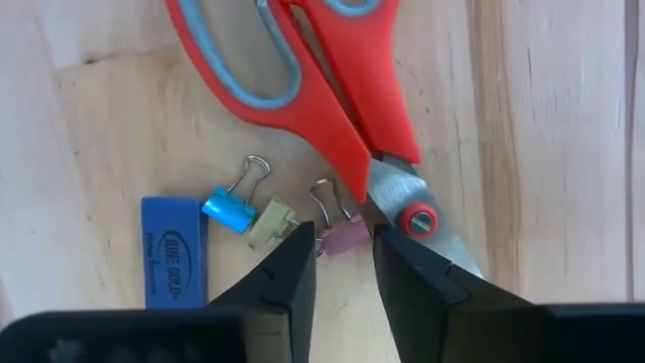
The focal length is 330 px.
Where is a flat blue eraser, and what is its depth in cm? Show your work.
Pixel: (173, 253)
Opposite edges: (143, 252), (207, 252)
Size in the image = 207 - 143 = 64 px
Physical size ~ 2.0 cm
Distance = focal length * physical size / size in the image = 330 * 2.0 / 64 = 10.3 cm
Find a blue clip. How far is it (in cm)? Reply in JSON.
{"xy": [230, 206], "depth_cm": 10.4}
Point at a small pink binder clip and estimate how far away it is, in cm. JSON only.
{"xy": [338, 234], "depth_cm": 10.4}
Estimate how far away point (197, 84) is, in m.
0.103
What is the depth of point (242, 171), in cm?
10.7
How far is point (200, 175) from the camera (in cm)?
10.8
